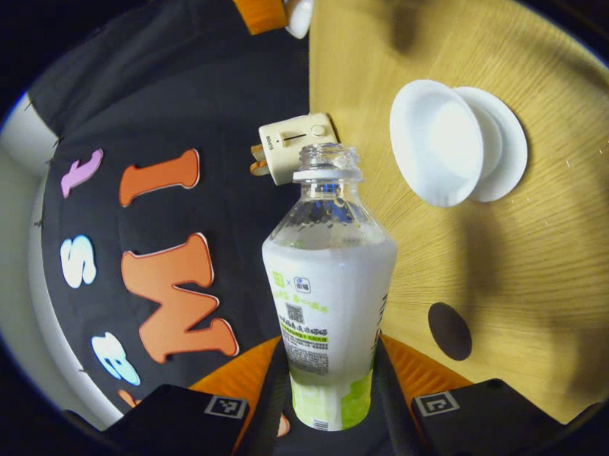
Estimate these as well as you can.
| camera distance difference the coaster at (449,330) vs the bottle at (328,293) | 127 millimeters |
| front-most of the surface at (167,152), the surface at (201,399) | the surface at (201,399) |
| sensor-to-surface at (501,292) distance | 131 millimeters |
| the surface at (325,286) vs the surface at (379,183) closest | the surface at (325,286) |
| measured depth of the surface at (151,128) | 645 millimeters |
